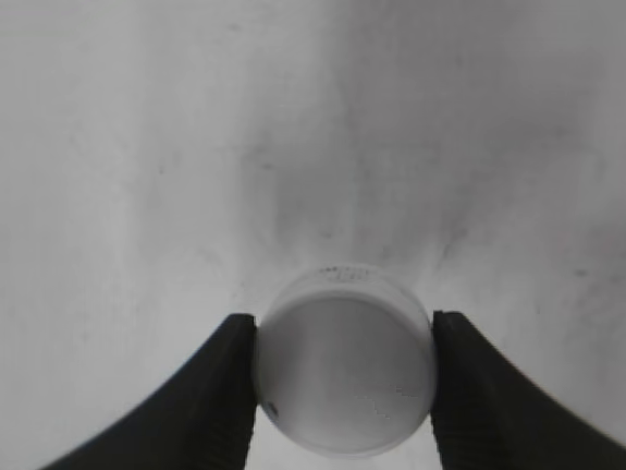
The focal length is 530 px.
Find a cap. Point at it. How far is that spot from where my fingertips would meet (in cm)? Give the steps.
Where the fingertips would meet: pixel (345, 354), depth ≈ 12.1 cm
Cap: pixel (344, 358), depth ≈ 11.2 cm
Ahead = object depth − fingertip depth = 11.2 − 12.1 = -0.9 cm
Right of the fingertips ≈ 0.0 cm
Down from the fingertips ≈ -0.1 cm
Total distance = √(ahead² + right² + down²) = √((-0.9)² + 0.0² + (-0.1)²) = 0.9 cm
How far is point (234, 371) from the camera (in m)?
0.097
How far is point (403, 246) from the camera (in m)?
0.139
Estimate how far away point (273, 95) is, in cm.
13.1
